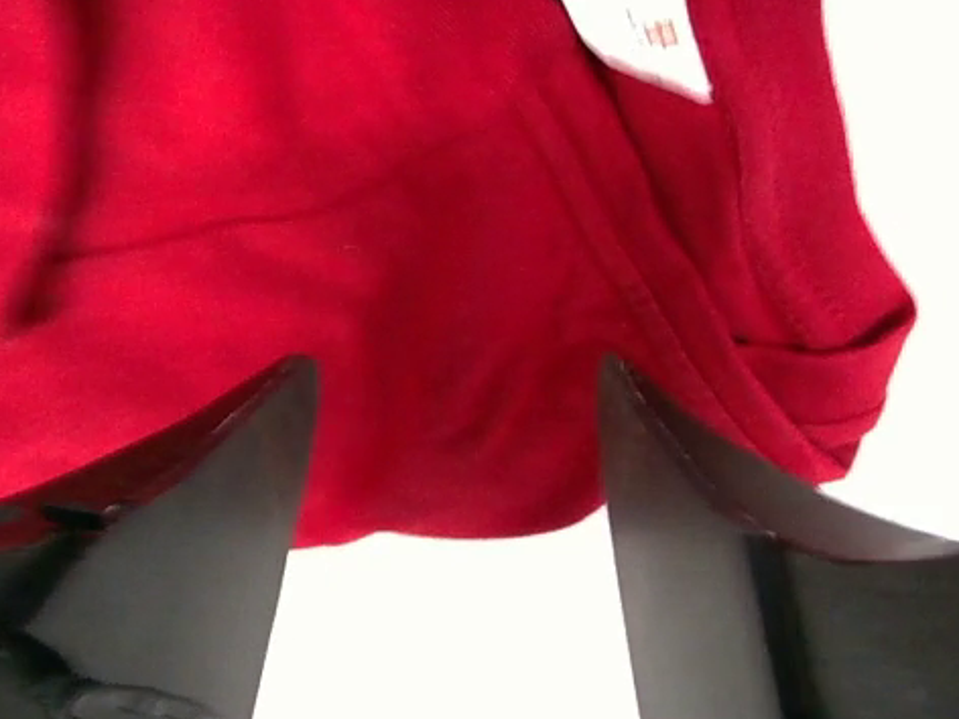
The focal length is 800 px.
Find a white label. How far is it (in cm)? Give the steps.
Position in the image: (624, 5)
Edges: (589, 47), (690, 24)
Size in pixels = √((690 − 589)² + (47 − 24)²) = 104 px
Real size ≈ 1.9 cm
Depth = focal length × real size / size in pixels = 800 × 1.9 / 104 = 14.6 cm
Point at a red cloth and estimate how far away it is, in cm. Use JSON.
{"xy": [218, 84], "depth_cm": 14.8}
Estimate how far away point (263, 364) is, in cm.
18.2
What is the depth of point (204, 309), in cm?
17.5
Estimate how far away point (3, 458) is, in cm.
18.8
